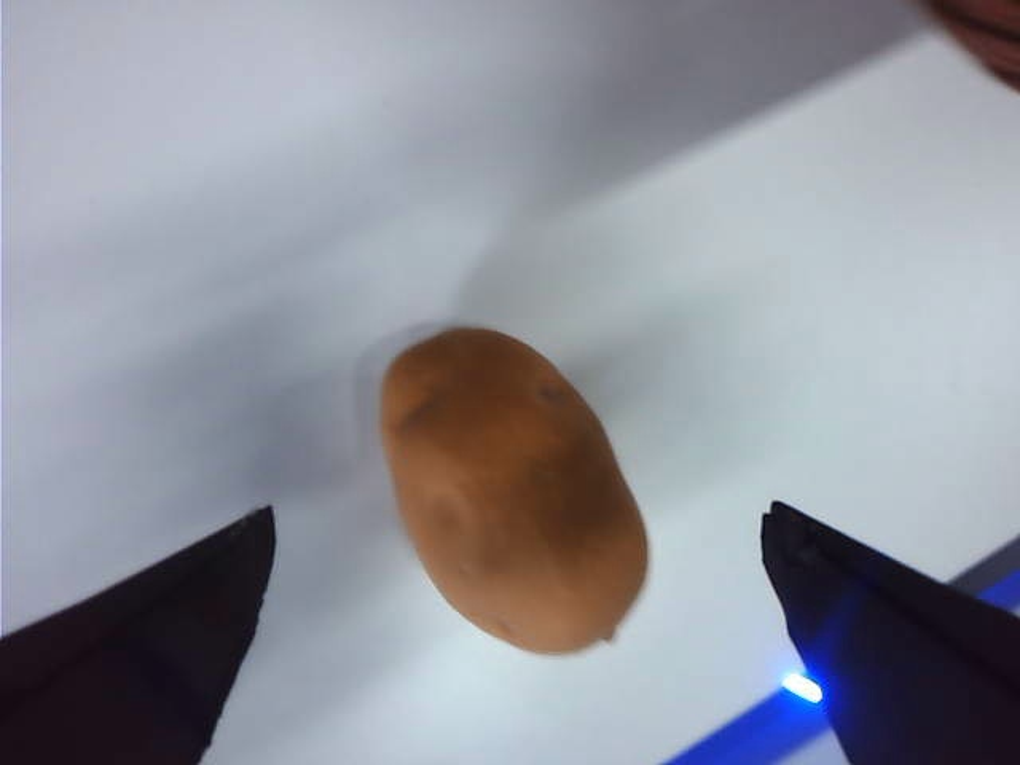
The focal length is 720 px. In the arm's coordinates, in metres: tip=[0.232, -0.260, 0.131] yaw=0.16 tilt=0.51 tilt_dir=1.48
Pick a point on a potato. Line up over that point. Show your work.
Potato: pixel (512, 488)
Spot straight below the gripper: (503, 520)
Gap right in the picture ~ 0.002 m
Gap up in the picture ~ 0.007 m
Picture right, in the arm's axes = (cos(yaw), sin(yaw)) = (cos(0.16), sin(0.16)) = (0.987, 0.159)
Picture up, in the arm's axes = (-sin(yaw), cos(yaw)) = (-0.159, 0.987)
Move = gap right * picture right + gap up * picture up = 0.002 * (0.987, 0.159) + 0.007 * (-0.159, 0.987) = (0.001, 0.007) m
Goal = tip + move = (0.232, -0.260) + (0.001, 0.007) = (0.233, -0.253) m
Distance to move = sqrt(0.001**2 + 0.007**2) = 0.007 m
Lined up to begin with (within 0.02 m)? 0.007 < 0.02, so yes
